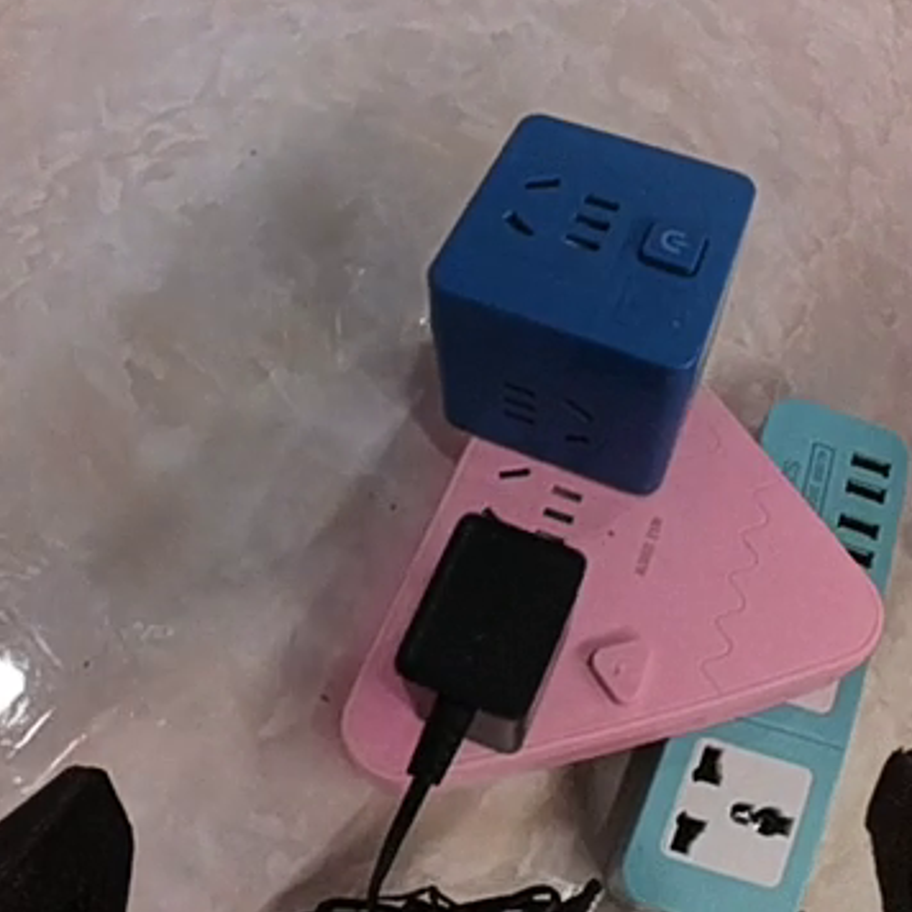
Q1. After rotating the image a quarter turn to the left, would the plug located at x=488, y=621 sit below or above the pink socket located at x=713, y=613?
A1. below

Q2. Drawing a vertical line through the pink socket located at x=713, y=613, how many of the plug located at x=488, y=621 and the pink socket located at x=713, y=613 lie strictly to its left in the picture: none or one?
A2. one

